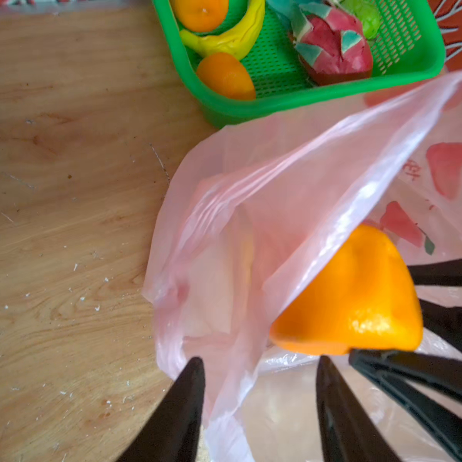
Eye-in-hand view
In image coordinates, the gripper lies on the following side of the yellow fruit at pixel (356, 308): left.
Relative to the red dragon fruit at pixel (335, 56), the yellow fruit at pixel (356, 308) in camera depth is closer.
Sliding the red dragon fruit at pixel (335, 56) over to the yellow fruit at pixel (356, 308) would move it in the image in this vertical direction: down.
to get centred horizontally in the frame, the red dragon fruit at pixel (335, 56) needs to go left.
